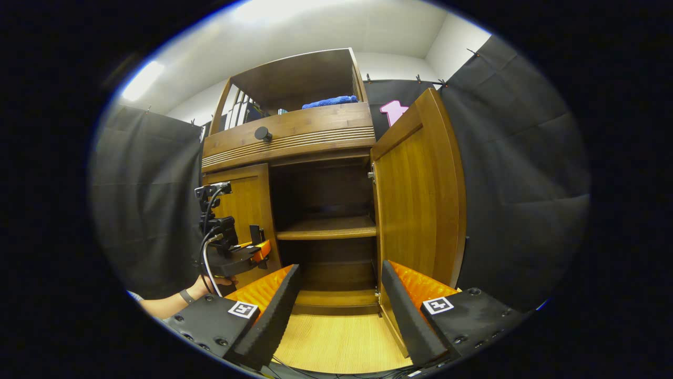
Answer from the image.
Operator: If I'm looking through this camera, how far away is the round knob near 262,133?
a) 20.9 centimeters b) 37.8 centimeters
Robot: b)
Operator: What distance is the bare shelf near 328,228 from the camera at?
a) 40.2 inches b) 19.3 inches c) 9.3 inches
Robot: b)
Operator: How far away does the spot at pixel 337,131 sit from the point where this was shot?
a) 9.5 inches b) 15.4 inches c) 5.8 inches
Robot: b)
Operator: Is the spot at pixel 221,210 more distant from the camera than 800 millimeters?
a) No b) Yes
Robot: a)
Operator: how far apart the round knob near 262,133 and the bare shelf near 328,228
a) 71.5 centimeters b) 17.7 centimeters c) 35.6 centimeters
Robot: c)
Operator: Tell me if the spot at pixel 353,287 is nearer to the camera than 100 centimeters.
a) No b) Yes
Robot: b)
